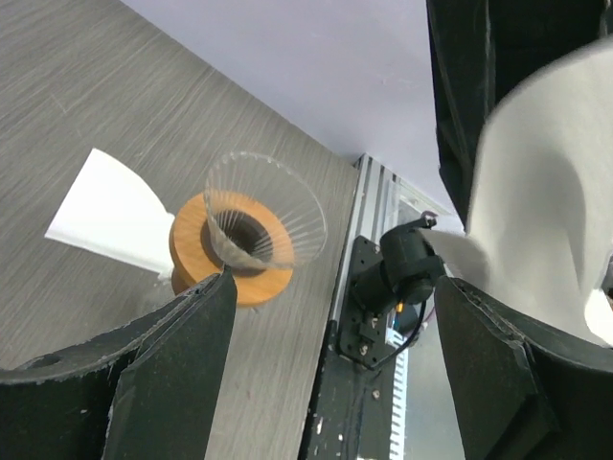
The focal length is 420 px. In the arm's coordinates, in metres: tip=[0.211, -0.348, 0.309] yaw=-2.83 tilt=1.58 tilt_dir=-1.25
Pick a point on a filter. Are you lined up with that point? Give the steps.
Filter: pixel (553, 192)
Spot straight below the gripper: (136, 450)
Offset right in the picture ≈ 0.025 m
Offset up in the picture ≈ -0.001 m
Picture right, in the arm's axes = (cos(yaw), sin(yaw)) = (cos(-2.83), sin(-2.83)) = (-0.952, -0.307)
Picture up, in the arm's axes = (-sin(yaw), cos(yaw)) = (0.307, -0.952)
Move = offset right · picture right + offset up · picture up = 0.025 · (-0.952, -0.307) + (-0.001) · (0.307, -0.952) = (-0.024, -0.007) m
Goal = tip + move = (0.211, -0.348) + (-0.024, -0.007) = (0.187, -0.355) m
Length of the move = √((-0.024)² + (-0.007)²) = 0.025 m
Lined up (within 0.02 m)? 0.025 ≥ 0.02, so no
